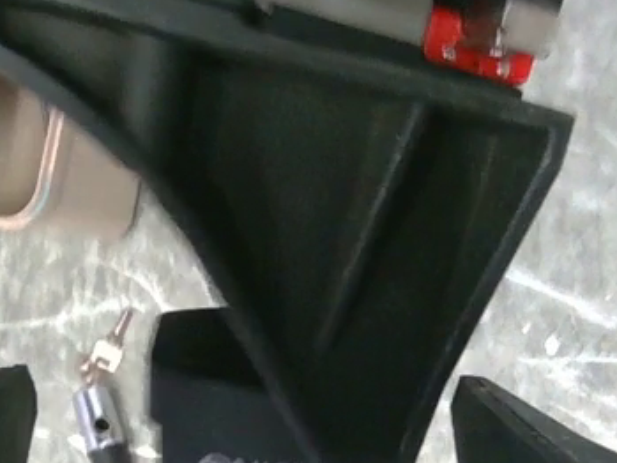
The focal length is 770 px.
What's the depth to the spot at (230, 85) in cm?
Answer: Roughly 11.8 cm.
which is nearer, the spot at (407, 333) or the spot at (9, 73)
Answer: The spot at (9, 73).
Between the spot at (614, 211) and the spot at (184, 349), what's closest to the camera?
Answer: The spot at (184, 349).
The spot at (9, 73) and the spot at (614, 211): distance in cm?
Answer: Roughly 36.0 cm.
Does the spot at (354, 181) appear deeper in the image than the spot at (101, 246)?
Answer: No.
